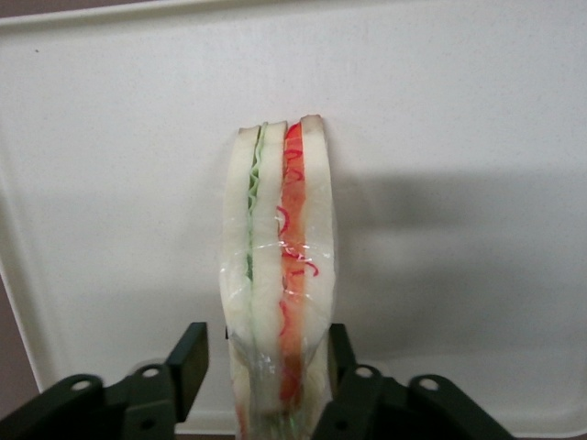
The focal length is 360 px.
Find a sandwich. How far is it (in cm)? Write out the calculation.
Pixel: (278, 274)
Edges: (218, 277), (335, 277)
Size in the image = 335 − 218 = 117 px
Real size ≈ 5.0 cm
Depth = focal length × real size ÷ size in the image = 360 × 5.0 ÷ 117 = 15.4 cm
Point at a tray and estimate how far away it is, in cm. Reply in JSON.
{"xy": [459, 138], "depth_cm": 18.9}
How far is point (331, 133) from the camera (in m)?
0.194
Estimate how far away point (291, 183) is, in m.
0.169
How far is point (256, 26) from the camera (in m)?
0.183
